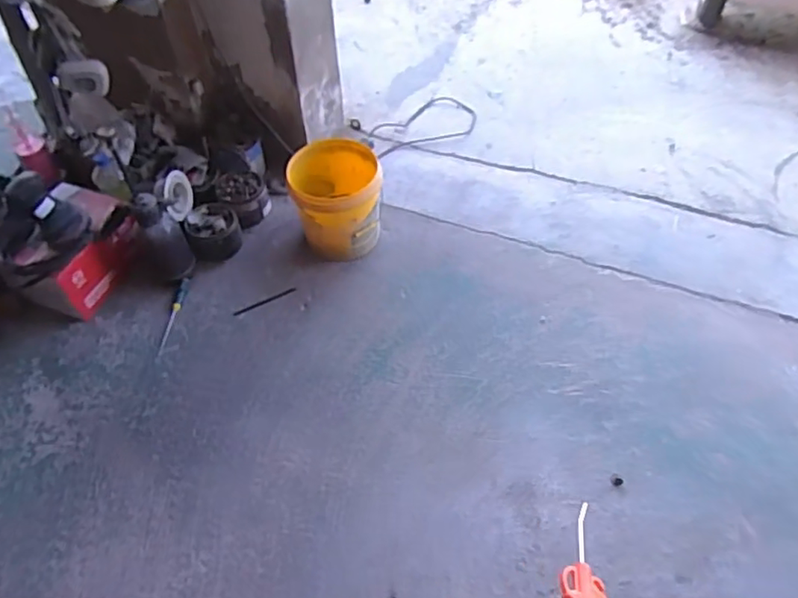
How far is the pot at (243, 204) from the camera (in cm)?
182.9
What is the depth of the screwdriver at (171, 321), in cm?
162.5
